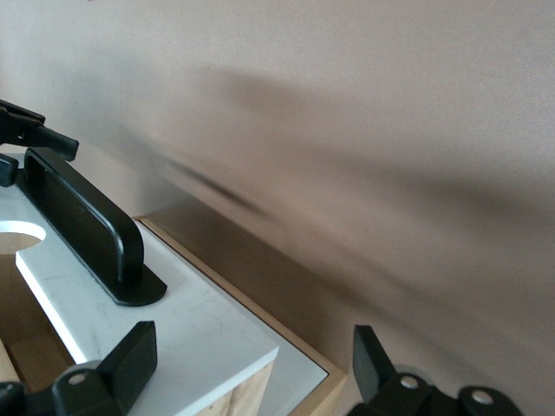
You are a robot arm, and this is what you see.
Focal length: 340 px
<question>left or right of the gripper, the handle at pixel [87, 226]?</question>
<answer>left</answer>
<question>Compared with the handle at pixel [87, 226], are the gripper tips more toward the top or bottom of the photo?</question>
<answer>bottom</answer>
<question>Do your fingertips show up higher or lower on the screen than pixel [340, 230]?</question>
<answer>lower</answer>
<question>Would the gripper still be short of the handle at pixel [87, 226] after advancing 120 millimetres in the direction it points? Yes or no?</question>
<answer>no</answer>
